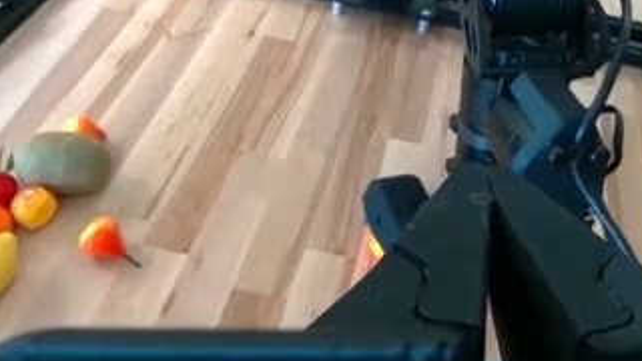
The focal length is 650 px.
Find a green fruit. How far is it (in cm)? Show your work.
Location: (65, 157)
Edge pixels: (63, 133), (63, 195)
Apparent span = 195 - 133 = 62 px
Actual span ~ 5.0 cm
Depth = focal length * actual span / apparent span = 650 * 5.0 / 62 = 52.4 cm
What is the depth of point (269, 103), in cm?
65.5
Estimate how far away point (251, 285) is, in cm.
50.6
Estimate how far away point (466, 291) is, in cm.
6.6
